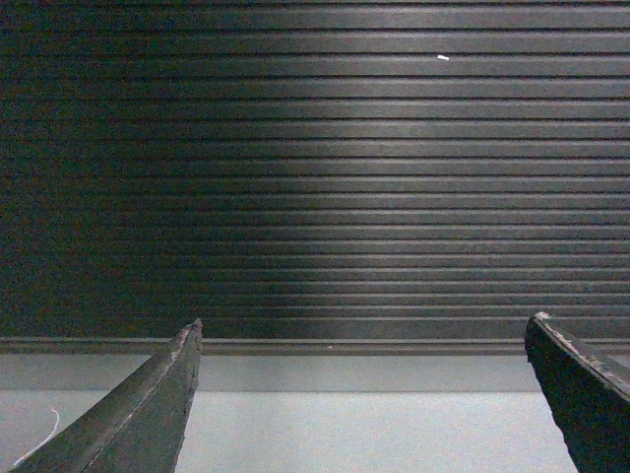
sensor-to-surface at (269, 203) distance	49.7cm
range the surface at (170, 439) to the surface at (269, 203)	42.4cm
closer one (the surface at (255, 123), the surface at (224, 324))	the surface at (255, 123)
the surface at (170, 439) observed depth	8.4cm
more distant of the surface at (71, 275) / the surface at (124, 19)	the surface at (71, 275)
